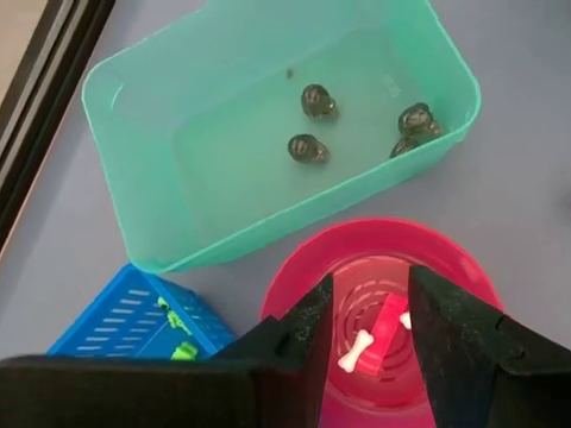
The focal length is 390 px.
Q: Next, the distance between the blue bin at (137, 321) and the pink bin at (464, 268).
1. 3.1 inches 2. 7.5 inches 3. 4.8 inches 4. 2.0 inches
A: 2.
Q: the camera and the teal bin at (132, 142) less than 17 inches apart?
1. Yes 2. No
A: 1.
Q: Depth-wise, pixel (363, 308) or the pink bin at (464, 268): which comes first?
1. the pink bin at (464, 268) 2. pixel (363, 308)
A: 1.
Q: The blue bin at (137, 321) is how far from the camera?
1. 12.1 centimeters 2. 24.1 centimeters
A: 2.
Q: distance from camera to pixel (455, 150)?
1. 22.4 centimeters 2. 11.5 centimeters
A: 1.
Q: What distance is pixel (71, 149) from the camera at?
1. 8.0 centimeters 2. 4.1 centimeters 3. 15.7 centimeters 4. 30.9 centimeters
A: 4.
